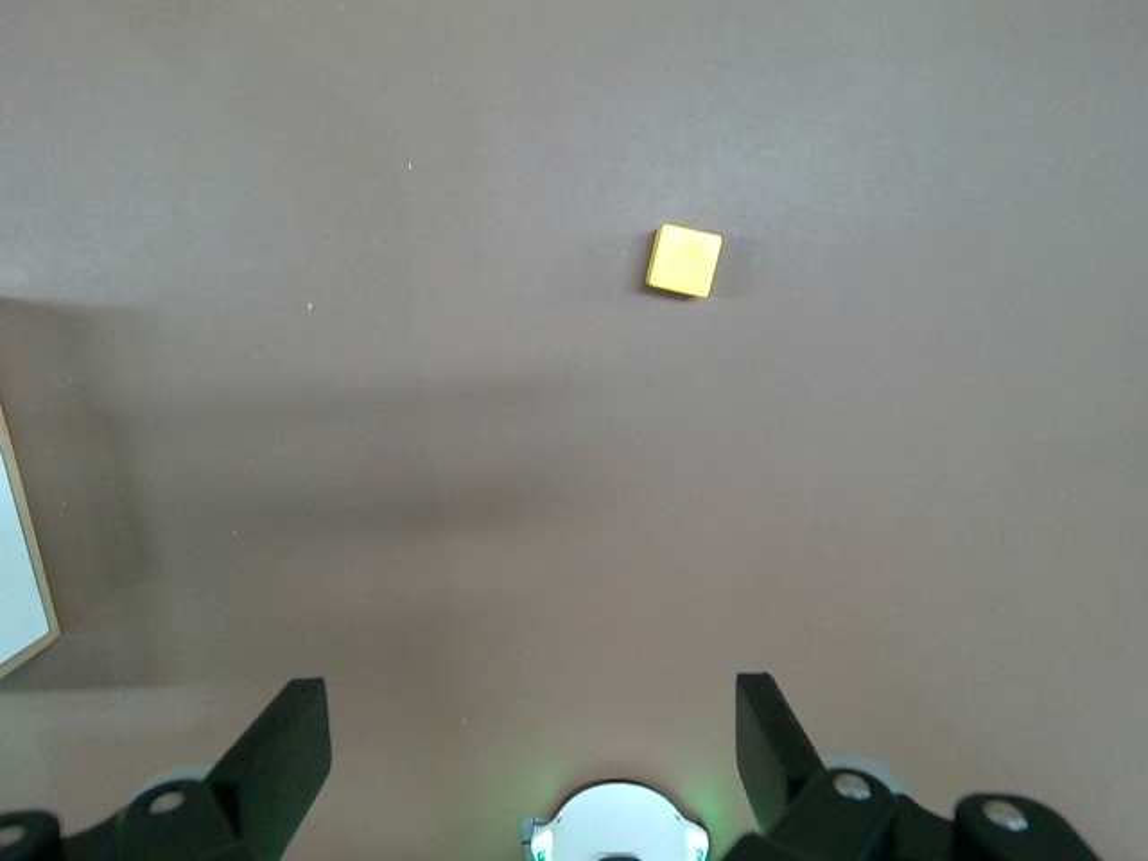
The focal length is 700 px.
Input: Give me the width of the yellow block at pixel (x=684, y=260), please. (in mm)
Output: 54 millimetres.
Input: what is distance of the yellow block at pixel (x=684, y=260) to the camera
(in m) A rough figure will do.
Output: 0.58 metres.
